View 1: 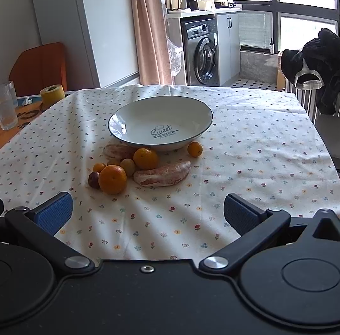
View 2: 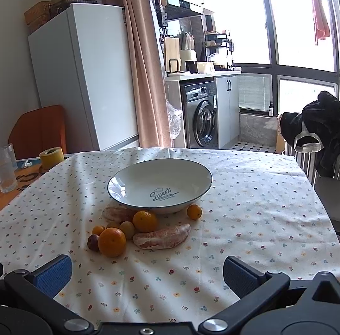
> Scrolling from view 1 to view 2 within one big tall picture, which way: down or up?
Up
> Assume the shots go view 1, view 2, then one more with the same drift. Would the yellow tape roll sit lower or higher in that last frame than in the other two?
Lower
